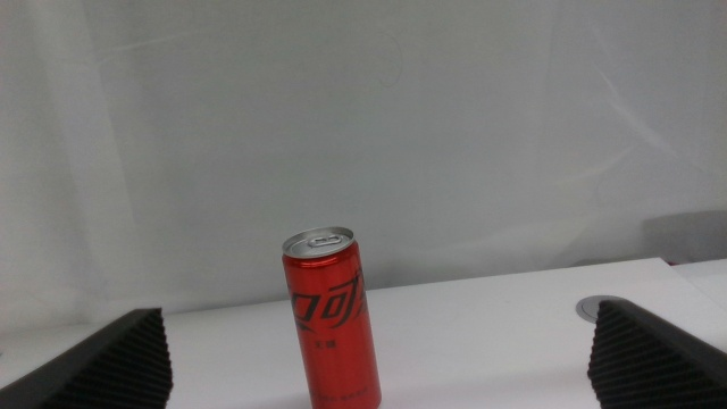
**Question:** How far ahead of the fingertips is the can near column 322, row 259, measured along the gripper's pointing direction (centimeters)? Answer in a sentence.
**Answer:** The approach-axis offset between the TCP and the can is 21.5 cm.

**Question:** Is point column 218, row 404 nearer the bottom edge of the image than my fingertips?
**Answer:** Yes.

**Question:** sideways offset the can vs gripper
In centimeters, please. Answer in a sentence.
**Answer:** The arm's lateral step to align the jaws with the can is 3.4 cm to the left.

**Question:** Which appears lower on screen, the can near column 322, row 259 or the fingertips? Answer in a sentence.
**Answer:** In the photo, the fingertips appear lower than the can near column 322, row 259.

